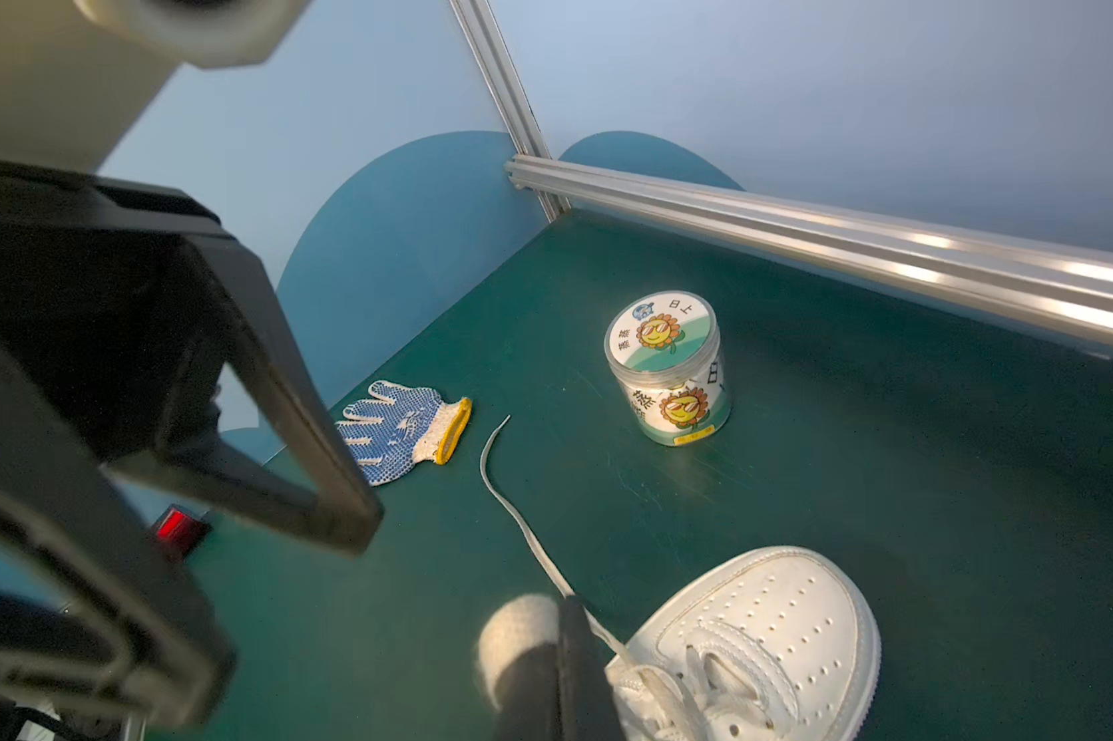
Input: need width of the jar at column 662, row 336
Use centimeters. Digits only.
Output: 7.3
Input: Depth check: which is nearer the camera, the white sneaker at column 741, row 677 or the glove at column 405, row 428?
Output: white sneaker
Input: Estimate how far the white sneaker at column 741, row 677 lies from the jar at column 662, row 336 in the physical scene. Use centimeters. Digits only.
Output: 19.6
